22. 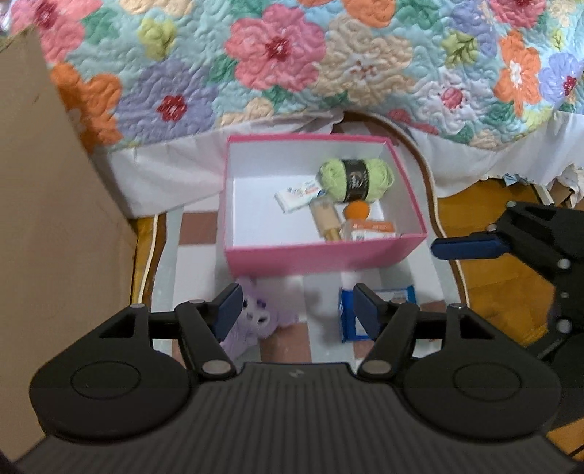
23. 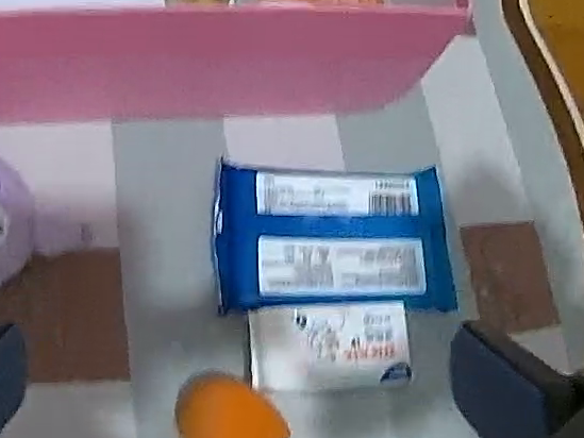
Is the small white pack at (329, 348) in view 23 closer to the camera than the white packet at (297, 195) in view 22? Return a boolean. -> true
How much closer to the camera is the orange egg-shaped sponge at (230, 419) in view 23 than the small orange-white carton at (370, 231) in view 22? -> 8.9 centimeters
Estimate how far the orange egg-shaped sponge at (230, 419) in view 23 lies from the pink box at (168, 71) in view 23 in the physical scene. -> 16.9 centimeters
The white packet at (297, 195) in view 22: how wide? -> 4.4 centimeters
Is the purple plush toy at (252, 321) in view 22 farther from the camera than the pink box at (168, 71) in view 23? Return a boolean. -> false
